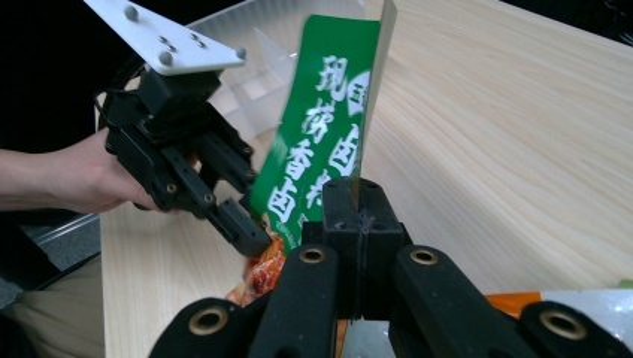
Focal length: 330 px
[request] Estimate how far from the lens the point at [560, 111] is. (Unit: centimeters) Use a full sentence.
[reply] The depth of the point at [560, 111] is 32.1 cm.
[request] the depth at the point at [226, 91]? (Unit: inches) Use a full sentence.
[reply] Along the camera's viewing axis, the point at [226, 91] is 17.9 in out.
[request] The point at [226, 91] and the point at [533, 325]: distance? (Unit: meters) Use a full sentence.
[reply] Measured point to point, the point at [226, 91] and the point at [533, 325] are 0.457 m apart.
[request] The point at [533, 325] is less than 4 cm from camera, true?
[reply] no
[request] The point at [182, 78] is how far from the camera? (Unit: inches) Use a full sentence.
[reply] The point at [182, 78] lies at roughly 8.0 in from the camera.
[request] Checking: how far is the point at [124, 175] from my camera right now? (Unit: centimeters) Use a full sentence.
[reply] The point at [124, 175] lies at roughly 23.9 cm from the camera.
